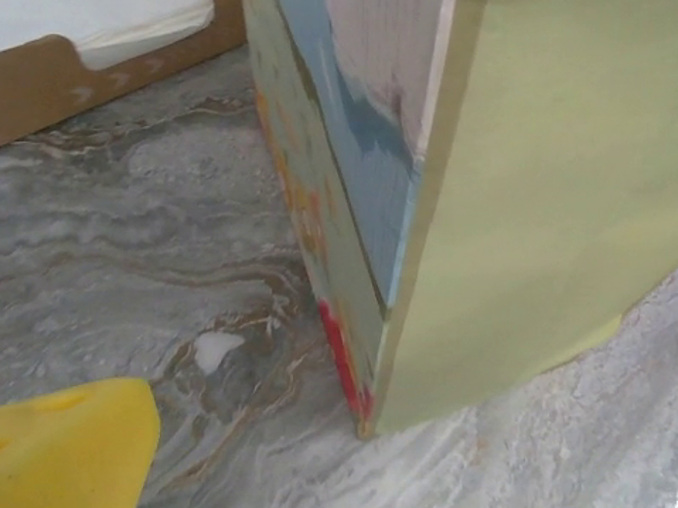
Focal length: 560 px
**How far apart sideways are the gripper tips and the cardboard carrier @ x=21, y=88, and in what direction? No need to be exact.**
From here, 21 cm to the left.

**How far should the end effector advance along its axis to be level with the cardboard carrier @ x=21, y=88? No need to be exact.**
Approx. 21 cm.

